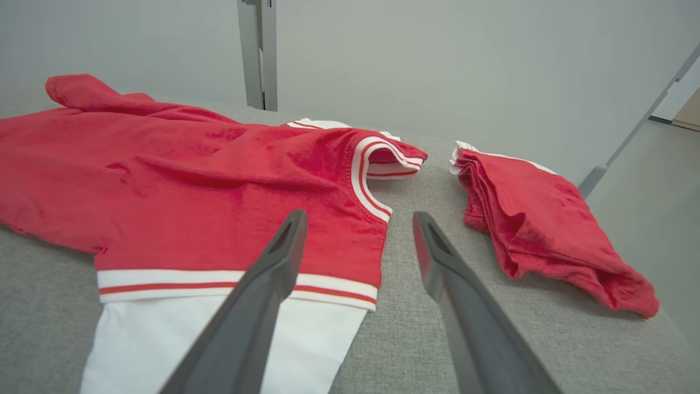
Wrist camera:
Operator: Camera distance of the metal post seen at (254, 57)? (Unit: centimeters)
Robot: Its depth is about 62 centimeters.
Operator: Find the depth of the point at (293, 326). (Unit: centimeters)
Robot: Maybe 16 centimeters.
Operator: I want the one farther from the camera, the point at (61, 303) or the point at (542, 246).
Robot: The farther one is the point at (542, 246).
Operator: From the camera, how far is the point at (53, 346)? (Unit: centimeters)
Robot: Looks like 13 centimeters.
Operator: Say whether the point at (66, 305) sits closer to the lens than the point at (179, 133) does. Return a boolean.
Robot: True
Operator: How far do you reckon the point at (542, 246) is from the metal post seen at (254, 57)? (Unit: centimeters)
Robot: Just about 66 centimeters.
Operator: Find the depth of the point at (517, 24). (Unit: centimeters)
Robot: Its depth is about 56 centimeters.
